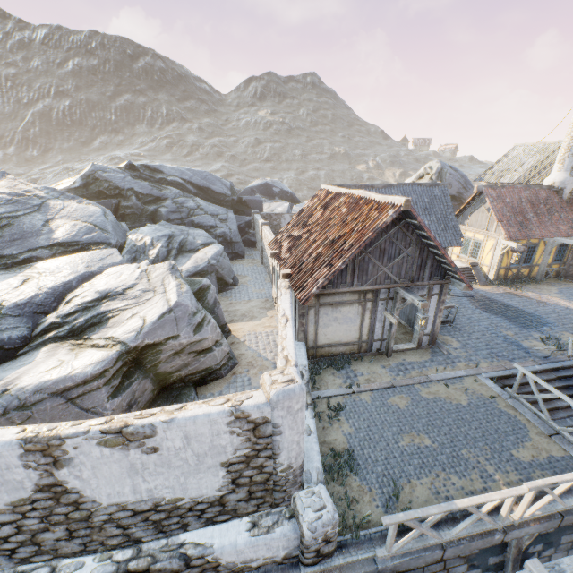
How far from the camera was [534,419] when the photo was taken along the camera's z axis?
27.7ft

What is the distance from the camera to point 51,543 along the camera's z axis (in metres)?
5.25

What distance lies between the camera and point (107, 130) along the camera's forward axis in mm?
72500

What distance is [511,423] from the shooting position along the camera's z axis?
8352 mm

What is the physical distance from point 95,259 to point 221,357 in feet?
24.5

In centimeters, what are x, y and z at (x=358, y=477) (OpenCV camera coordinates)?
(173, 459, 688)

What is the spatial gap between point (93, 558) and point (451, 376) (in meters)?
10.6

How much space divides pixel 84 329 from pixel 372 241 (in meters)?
9.44

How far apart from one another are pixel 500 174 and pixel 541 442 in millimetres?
24103

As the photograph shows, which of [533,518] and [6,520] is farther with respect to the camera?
[533,518]

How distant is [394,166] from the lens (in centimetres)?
7756

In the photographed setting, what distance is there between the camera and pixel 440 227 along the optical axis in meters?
15.7

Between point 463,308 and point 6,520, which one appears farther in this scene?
point 463,308

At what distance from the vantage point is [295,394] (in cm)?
511

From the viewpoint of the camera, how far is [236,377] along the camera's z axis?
33.4ft

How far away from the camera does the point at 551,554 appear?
6.75m

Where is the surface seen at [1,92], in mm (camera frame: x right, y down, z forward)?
(-66562, -45245, 66875)

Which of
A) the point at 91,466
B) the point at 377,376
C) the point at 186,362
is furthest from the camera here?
the point at 377,376

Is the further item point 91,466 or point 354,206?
point 354,206

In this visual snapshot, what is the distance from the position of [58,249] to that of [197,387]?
9.47 metres

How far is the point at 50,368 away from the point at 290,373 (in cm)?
642

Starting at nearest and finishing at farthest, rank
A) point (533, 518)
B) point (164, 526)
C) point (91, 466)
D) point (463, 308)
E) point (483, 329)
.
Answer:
point (91, 466)
point (164, 526)
point (533, 518)
point (483, 329)
point (463, 308)

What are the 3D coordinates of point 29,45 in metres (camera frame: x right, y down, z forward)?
(-67.61, -63.37, 75.25)
